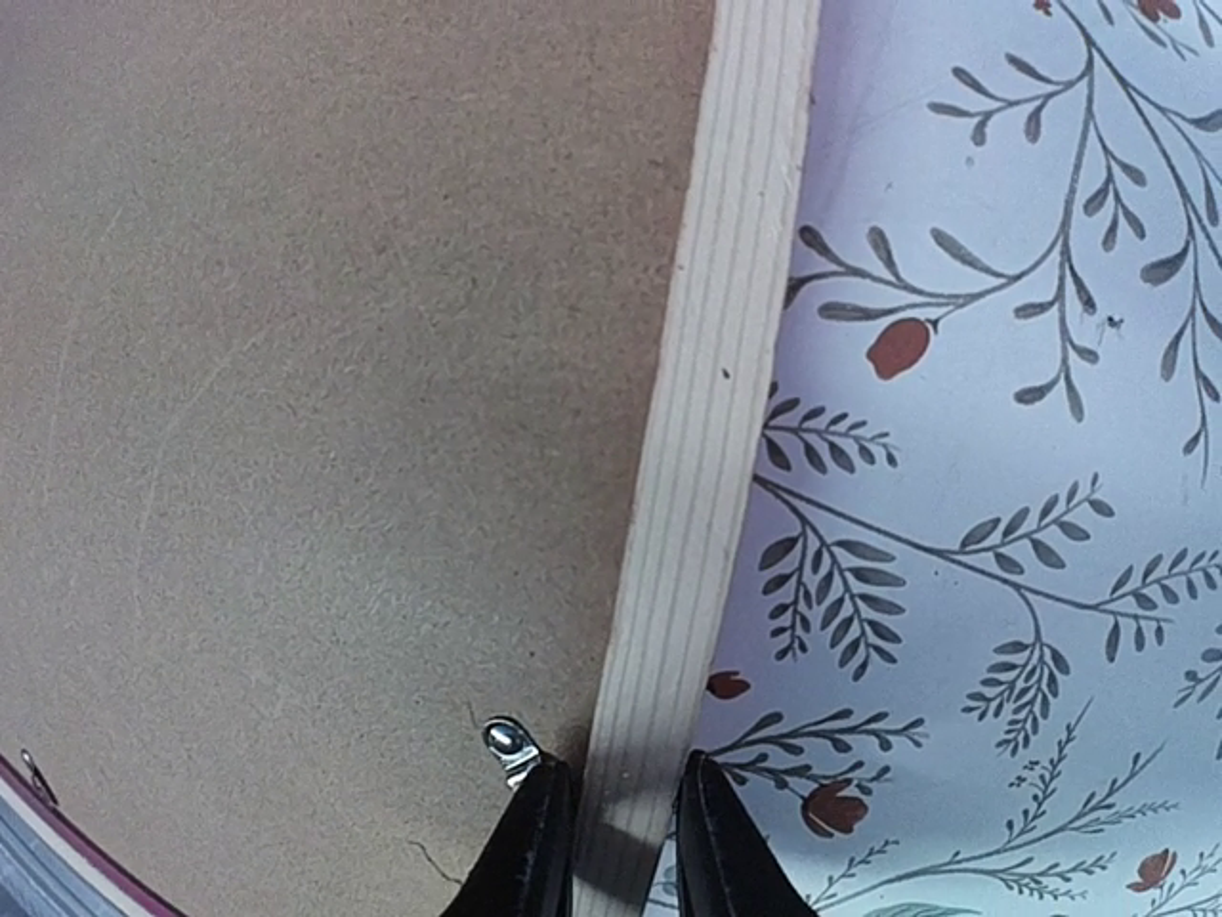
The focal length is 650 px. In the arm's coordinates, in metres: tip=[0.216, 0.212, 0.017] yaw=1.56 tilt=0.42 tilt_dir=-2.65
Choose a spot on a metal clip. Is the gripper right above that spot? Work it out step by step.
Metal clip: pixel (516, 749)
Going straight down, the gripper lands at: (623, 788)
Gap right in the image ≈ -0.020 m
Gap up in the image ≈ 0.002 m
Image right, in the arm's axes = (cos(yaw), sin(yaw)) = (cos(1.56), sin(1.56)) = (0.011, 1.000)
Image up, in the arm's axes = (-sin(yaw), cos(yaw)) = (-1.000, 0.011)
Move = gap right × image right + gap up × image up = -0.020 × (0.011, 1.000) + 0.002 × (-1.000, 0.011) = (-0.002, -0.020) m
New position = tip + move = (0.216, 0.212) + (-0.002, -0.020) = (0.214, 0.192) m
Distance to move = √((-0.002)² + (-0.020)²) = 0.02010 m
Lined up (within 0.02 m)? 0.02010 ≥ 0.02, so no
